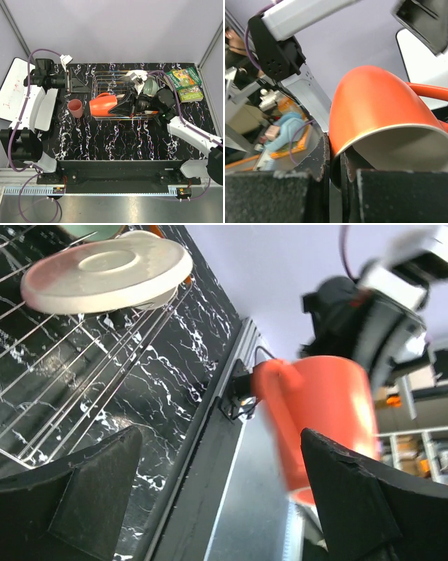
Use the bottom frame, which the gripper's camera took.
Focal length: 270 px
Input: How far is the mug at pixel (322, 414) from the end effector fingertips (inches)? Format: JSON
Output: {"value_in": 3.3}
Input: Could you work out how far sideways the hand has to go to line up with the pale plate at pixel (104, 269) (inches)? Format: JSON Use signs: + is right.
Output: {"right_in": -5.6}
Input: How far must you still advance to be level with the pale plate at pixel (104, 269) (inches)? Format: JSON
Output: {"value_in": 9.4}
